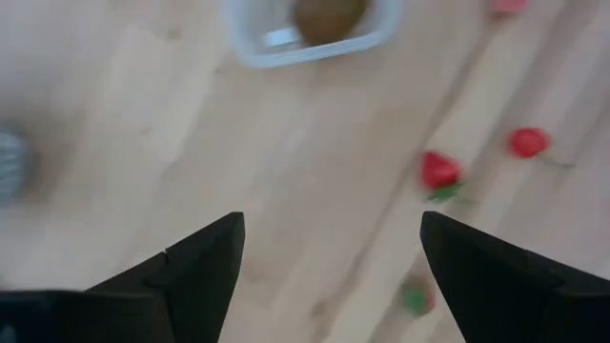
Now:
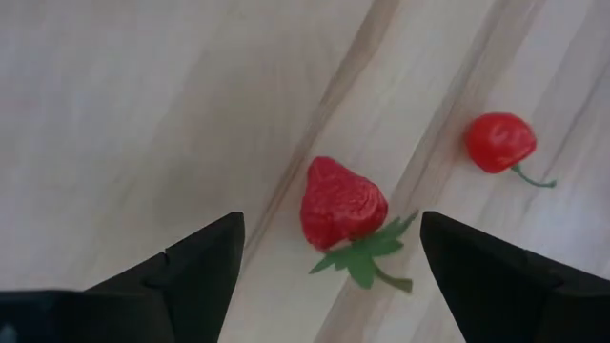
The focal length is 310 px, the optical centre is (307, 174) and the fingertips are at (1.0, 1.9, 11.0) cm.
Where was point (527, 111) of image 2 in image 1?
[551, 125]
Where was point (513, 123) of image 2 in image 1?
[532, 133]
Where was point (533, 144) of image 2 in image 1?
[545, 144]
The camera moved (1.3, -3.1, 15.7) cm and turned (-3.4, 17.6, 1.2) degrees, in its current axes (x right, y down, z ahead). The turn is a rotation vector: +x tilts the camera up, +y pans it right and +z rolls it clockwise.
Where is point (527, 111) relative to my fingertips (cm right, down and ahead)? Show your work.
Same point in image 1: (551, 125)
Lens distortion: small
Without the rotation = (551, 125) rotated by (3.4, -17.6, -1.2) degrees = (424, 112)
Disparity in x = 424 - 527 = -103 px
Pixels from centre = 424 - 307 = 117 px
Depth = (focal length * move right - pixels from centre * move ahead) / disparity = (310 * 1.3 - 117 * 15.7) / (-103) = (403 - 1836.9) / (-103) = -1433.9 / (-103) = 13.9 cm
Right of the camera ≈ 10.0 cm
Down from the camera ≈ -2.9 cm
From the fingertips = (right, down, depth) - fingertips = (10.0, -2.9, 13.9) - (1.0, 1.9, 11.0) = (9.0, -4.8, 2.9) cm
If I closed now, would that point be between the fingertips? no
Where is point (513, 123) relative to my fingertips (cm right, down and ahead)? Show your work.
Same point in image 1: (532, 133)
Lens distortion: small
Without the rotation = (532, 133) rotated by (3.4, -17.6, -1.2) degrees = (410, 118)
Disparity in x = 410 - 513 = -103 px
Pixels from centre = 410 - 307 = 103 px
Depth = (focal length * move right - pixels from centre * move ahead) / disparity = (310 * 1.3 - 103 * 15.7) / (-103) = (403 - 1617.1) / (-103) = -1214.1 / (-103) = 11.8 cm
Right of the camera = (x - centre x) * depth / focal length = (513 - 307) * 11.8 / 310 = 7.8 cm
Down from the camera = (y - centre y) * depth / focal length = (123 - 174) * 11.8 / 310 = -1.9 cm
From the fingertips = (right, down, depth) - fingertips = (7.8, -1.9, 11.8) - (1.0, 1.9, 11.0) = (6.8, -3.8, 0.8) cm
If I closed now, would that point be between the fingertips? no
